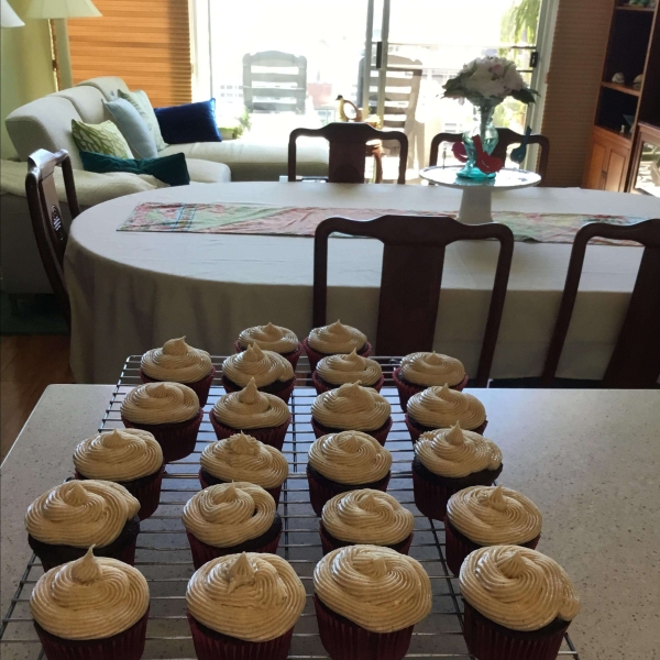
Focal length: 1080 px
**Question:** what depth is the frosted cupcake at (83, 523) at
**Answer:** 27.9 inches

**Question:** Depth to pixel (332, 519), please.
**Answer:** 28.8 inches

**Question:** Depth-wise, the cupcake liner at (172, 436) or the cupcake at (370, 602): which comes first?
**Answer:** the cupcake

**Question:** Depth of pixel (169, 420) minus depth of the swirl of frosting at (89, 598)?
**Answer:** 7.9 inches

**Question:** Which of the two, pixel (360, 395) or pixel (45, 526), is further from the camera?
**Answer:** pixel (360, 395)

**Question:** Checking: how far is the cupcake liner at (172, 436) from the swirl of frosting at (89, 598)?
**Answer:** 8.6 inches

